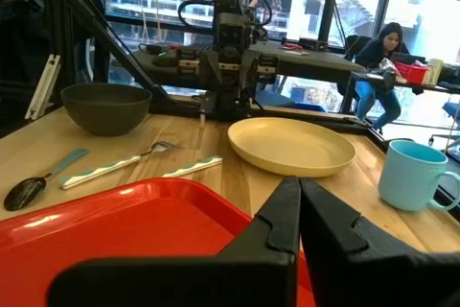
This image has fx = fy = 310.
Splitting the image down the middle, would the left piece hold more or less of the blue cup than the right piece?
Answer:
Less.
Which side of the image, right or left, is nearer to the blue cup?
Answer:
Right.
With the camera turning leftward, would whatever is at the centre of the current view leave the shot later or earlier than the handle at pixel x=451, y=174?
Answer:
Later.
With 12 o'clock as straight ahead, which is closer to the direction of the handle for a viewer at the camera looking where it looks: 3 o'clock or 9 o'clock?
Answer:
3 o'clock.
